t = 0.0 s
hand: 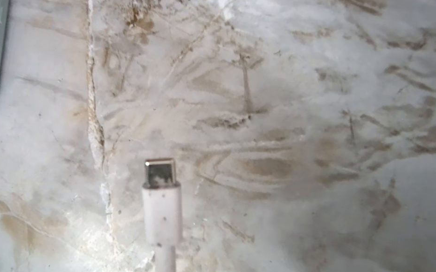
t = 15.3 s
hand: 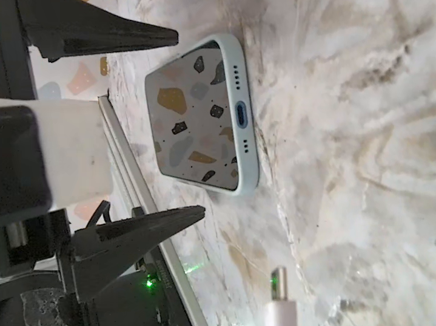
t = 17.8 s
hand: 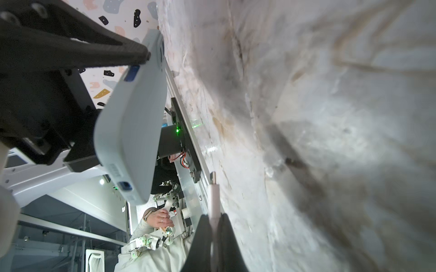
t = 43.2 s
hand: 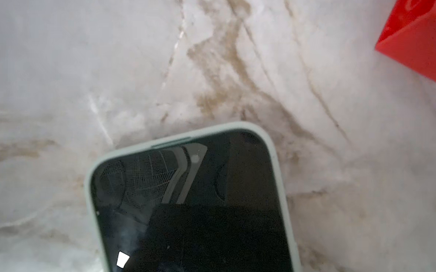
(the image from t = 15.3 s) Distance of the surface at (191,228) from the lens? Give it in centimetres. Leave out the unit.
31.0

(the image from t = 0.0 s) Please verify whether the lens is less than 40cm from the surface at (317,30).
yes

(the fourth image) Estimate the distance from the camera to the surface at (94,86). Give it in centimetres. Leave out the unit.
10.7

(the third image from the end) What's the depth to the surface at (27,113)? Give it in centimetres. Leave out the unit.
12.5

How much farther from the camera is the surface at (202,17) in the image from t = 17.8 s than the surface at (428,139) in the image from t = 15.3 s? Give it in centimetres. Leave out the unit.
4.6

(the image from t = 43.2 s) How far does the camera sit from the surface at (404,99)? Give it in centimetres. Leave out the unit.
9.4

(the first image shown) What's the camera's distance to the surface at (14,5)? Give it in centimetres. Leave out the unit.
20.6

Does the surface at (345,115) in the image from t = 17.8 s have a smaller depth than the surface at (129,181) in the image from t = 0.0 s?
yes

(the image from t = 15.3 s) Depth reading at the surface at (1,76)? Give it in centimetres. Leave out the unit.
19.2

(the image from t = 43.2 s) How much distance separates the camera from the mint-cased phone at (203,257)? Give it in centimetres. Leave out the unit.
9.6

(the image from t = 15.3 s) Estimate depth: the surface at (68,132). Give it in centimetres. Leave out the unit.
13.1

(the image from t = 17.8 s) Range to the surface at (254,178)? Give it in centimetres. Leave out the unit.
12.3

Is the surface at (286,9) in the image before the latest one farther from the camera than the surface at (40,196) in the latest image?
no

